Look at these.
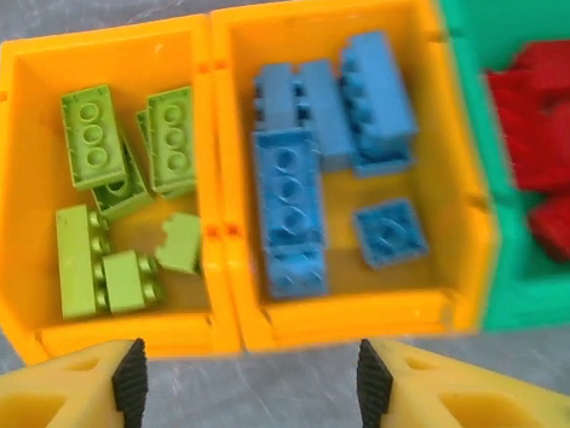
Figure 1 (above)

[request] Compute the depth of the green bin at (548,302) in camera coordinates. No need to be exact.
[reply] 24 cm
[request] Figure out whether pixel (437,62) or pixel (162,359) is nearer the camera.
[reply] pixel (437,62)
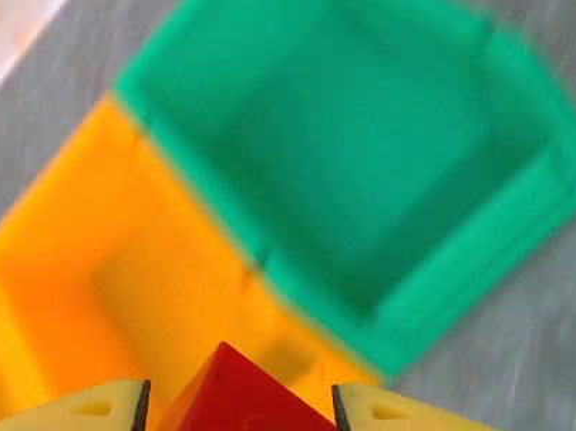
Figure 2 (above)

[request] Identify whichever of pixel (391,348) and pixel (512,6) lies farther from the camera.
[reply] pixel (512,6)
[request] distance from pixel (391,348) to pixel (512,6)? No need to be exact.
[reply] 17 cm
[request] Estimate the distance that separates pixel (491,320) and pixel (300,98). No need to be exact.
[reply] 15 cm
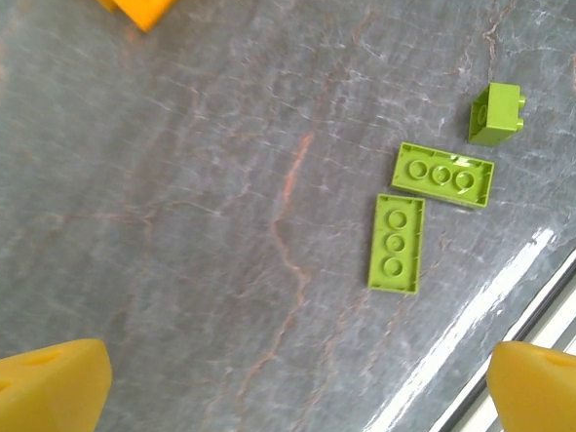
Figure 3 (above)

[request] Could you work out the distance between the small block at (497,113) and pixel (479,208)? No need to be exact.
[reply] 6 cm
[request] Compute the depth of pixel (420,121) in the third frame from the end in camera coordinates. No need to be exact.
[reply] 27 cm
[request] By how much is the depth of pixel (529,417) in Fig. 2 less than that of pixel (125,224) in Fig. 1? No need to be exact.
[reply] 6 cm
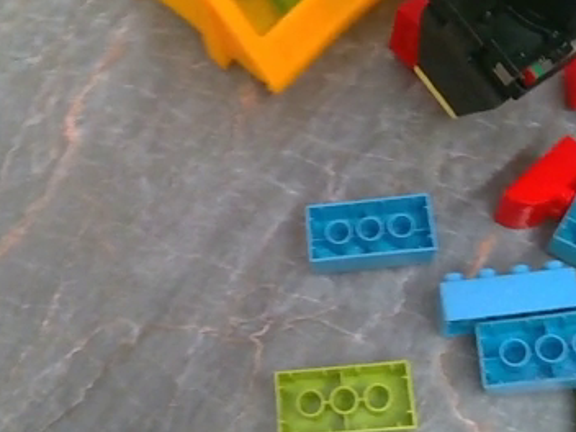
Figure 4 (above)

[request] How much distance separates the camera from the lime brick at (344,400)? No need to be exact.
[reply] 31 cm
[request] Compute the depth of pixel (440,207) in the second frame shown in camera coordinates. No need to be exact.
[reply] 27 cm
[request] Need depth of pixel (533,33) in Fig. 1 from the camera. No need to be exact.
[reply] 28 cm
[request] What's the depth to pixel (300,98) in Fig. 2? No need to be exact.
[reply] 31 cm
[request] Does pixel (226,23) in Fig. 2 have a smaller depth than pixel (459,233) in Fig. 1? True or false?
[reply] false
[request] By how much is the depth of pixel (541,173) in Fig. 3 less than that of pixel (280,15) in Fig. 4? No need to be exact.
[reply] 15 cm
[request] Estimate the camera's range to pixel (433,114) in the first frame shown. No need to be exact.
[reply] 24 cm
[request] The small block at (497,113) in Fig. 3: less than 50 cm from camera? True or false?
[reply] true
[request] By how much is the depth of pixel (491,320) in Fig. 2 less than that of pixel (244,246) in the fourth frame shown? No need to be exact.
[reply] 11 cm
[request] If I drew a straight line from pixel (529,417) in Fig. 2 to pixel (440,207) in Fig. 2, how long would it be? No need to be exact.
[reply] 10 cm
